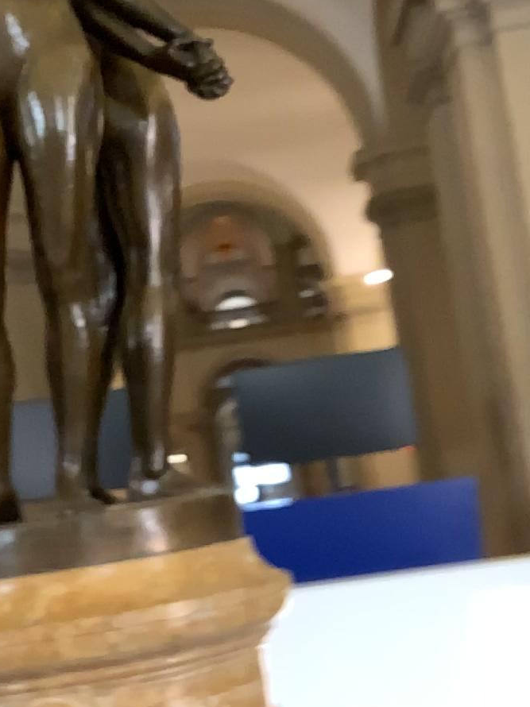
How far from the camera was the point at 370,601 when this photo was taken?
186 inches

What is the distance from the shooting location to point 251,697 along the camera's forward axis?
144cm

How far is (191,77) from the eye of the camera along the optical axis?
5.14ft

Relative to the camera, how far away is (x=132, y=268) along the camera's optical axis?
64.9 inches

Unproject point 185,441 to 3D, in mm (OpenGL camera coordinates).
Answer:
(-103, -113, -1656)

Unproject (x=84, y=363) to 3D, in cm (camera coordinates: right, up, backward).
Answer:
(-21, -1, -147)

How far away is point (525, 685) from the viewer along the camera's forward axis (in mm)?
4716

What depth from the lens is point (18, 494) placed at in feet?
4.78

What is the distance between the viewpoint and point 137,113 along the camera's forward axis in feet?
5.38

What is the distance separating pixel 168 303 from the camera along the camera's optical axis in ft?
5.45

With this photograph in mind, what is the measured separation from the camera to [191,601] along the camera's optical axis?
54.1 inches
